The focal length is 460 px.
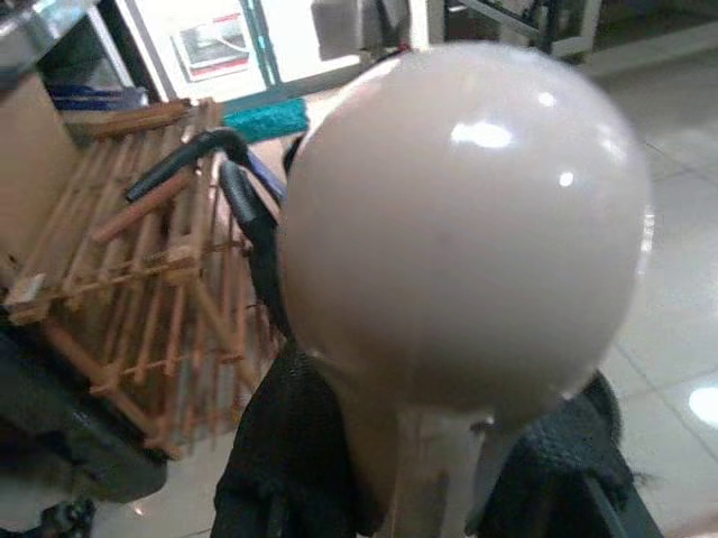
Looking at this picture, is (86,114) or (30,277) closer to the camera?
(30,277)

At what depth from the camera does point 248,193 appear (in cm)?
80.8

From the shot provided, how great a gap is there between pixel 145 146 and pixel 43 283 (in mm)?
360

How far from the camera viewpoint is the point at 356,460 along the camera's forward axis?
61 millimetres

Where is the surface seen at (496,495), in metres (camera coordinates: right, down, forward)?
(0.018, 0.031, 0.062)

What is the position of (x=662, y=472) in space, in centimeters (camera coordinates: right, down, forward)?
(46.3, 31.3, 70.4)

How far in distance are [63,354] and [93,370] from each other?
0.050m

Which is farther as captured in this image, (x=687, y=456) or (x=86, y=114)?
(x=86, y=114)

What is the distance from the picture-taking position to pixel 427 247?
5.1cm

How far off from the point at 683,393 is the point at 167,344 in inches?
34.51

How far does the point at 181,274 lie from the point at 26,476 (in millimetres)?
642

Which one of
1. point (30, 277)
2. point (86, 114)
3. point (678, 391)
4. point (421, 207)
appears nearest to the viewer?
point (421, 207)

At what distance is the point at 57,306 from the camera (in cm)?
60.3

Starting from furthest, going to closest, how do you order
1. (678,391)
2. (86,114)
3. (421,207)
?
1. (86,114)
2. (678,391)
3. (421,207)

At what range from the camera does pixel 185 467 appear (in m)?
0.839

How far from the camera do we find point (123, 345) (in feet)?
2.371

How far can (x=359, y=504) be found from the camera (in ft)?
0.213

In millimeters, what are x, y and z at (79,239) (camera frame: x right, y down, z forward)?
(-402, -42, 656)

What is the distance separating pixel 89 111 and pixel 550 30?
0.975 meters

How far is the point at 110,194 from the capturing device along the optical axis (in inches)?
28.83

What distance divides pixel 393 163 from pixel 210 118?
3.142 feet

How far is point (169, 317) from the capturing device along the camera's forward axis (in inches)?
31.70

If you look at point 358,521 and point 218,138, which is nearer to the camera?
point 358,521
